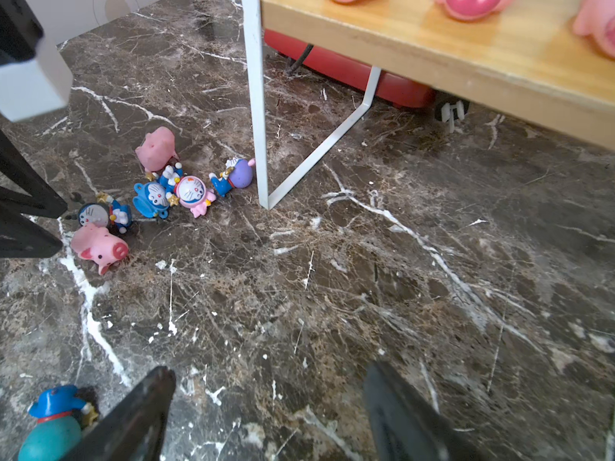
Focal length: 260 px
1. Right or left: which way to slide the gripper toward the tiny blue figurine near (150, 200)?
Left.
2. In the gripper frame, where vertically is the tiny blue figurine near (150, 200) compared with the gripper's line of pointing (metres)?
Up by 0.002 meters.
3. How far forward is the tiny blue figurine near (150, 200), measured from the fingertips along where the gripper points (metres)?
0.163 meters.
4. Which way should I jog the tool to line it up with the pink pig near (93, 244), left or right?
Left.
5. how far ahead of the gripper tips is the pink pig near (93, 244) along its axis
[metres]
0.122 meters.
